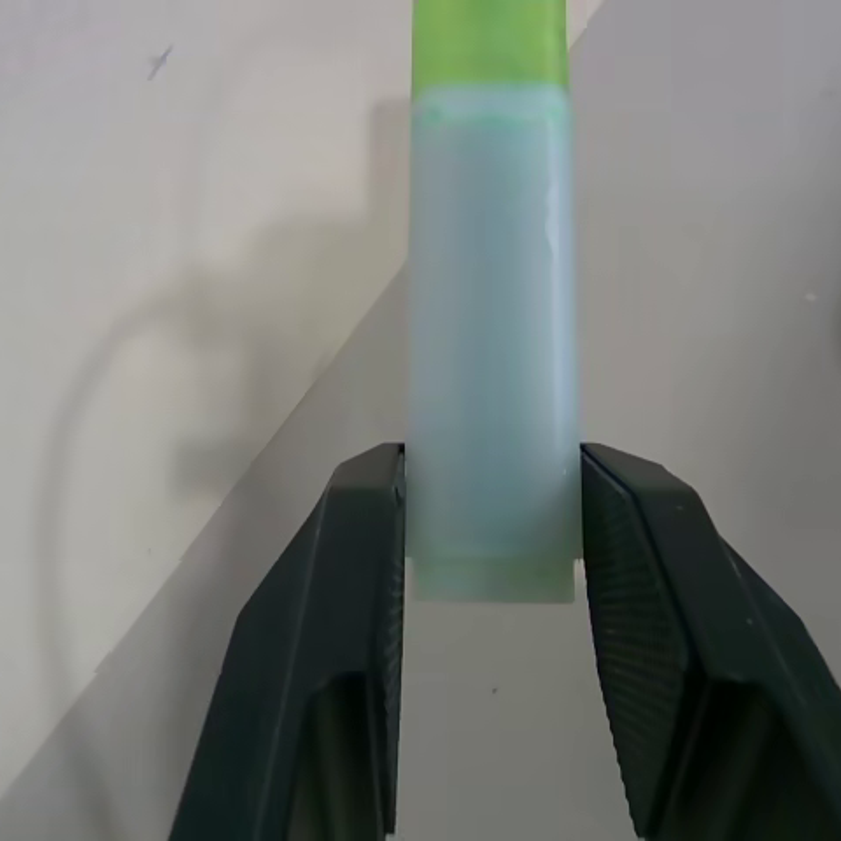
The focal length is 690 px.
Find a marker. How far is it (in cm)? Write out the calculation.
Pixel: (489, 333)
Edge pixels: (410, 301), (575, 301)
Size in pixels = 575 - 410 = 165 px
Real size ~ 2.3 cm
Depth = focal length * real size / size in pixels = 690 * 2.3 / 165 = 9.6 cm
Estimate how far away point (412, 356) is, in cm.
9.8
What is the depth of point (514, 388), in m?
0.09
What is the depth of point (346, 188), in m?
0.21
